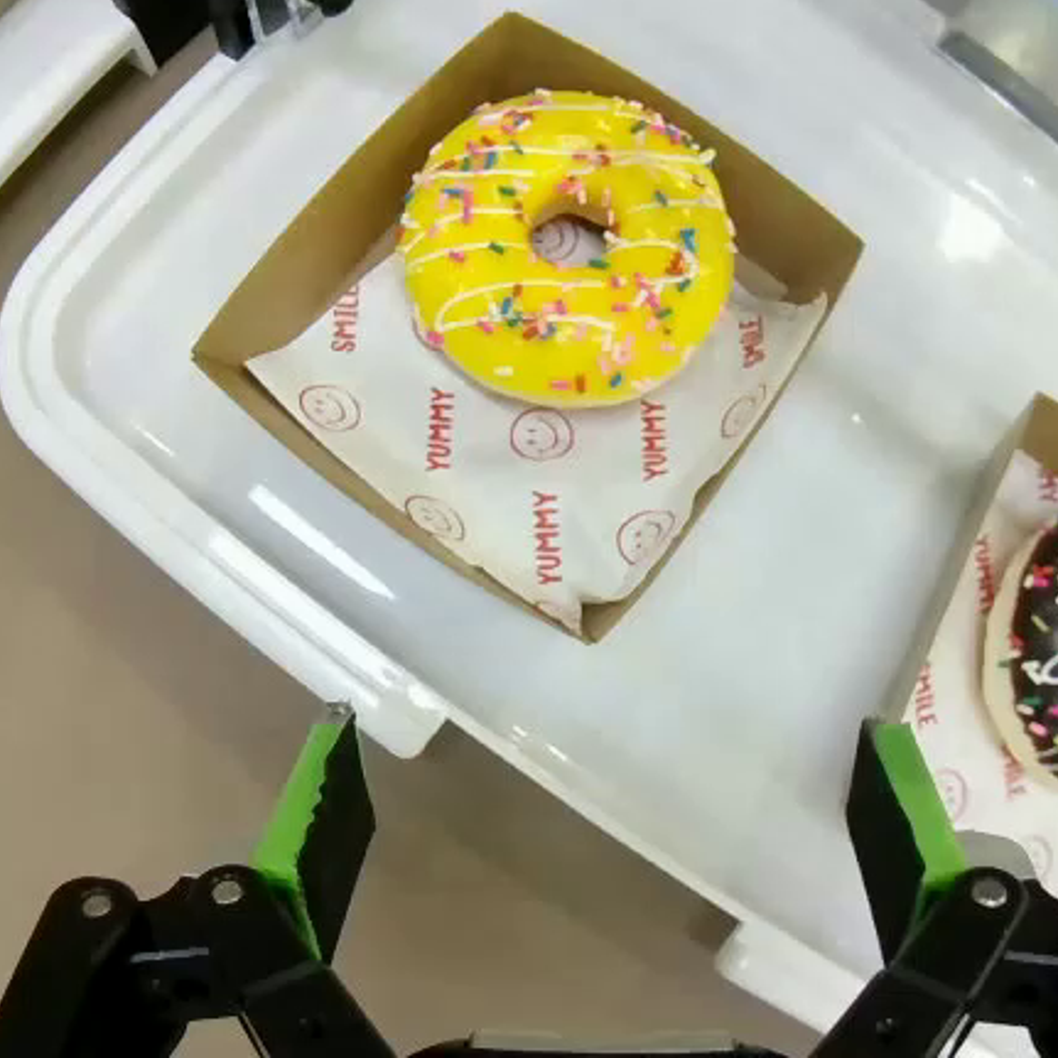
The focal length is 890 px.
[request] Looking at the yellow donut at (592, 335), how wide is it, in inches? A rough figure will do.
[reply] 4 in.
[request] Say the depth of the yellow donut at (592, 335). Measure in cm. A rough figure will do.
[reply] 22 cm.
